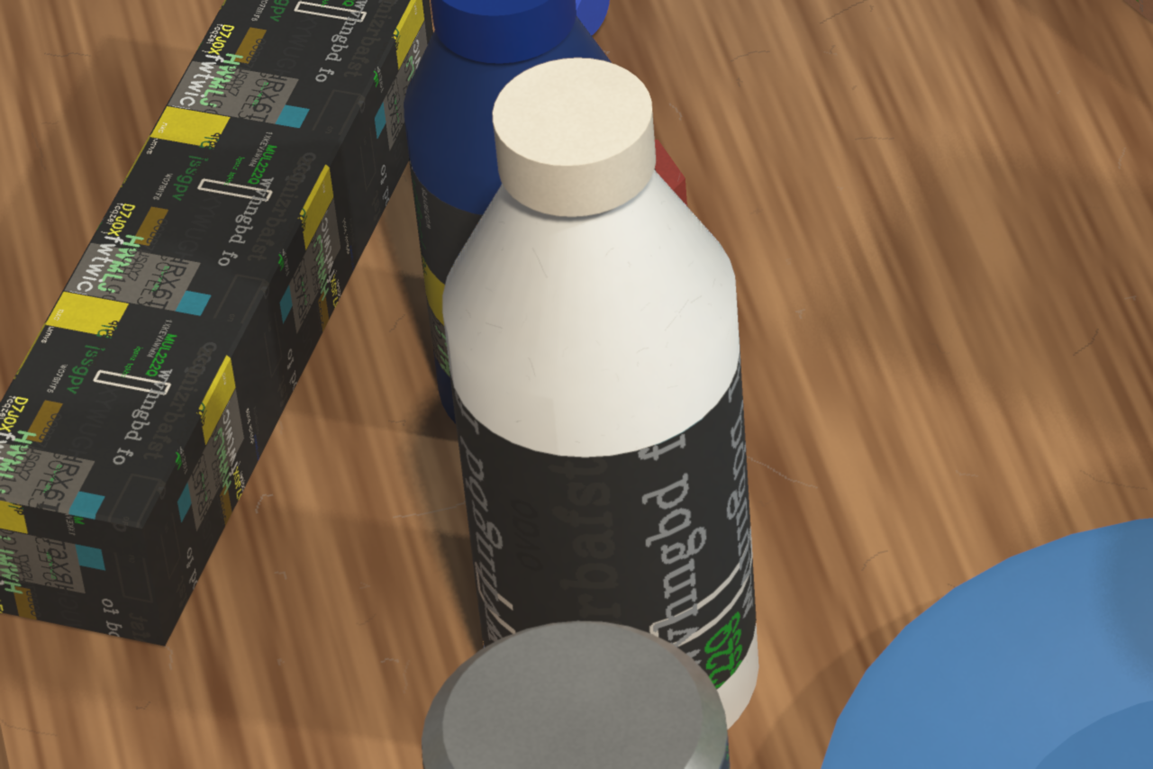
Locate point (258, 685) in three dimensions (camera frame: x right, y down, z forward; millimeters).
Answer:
(-67, 64, 1014)

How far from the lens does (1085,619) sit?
0.994 metres

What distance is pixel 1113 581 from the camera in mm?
997

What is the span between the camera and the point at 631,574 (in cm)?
94.8

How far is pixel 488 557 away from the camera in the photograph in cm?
96.3

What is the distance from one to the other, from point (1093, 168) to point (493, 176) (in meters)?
0.177

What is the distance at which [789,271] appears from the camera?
1.091m

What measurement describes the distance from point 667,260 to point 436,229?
11.9 centimetres

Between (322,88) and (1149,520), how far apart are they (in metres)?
0.219

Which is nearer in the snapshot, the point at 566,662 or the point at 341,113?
the point at 566,662

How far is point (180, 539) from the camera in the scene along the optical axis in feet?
3.344

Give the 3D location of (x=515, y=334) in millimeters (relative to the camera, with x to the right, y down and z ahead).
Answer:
(-12, -10, 912)

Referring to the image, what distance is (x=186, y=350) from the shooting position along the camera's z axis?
103.1 centimetres

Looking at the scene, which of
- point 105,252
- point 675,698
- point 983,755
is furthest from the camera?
point 105,252

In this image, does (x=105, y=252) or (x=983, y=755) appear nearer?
(x=983, y=755)

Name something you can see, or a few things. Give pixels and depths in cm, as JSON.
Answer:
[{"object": "bottle", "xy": [601, 385], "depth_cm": 91.1}]

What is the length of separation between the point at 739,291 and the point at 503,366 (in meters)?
0.180

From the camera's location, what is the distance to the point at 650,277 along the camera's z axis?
90.8 cm
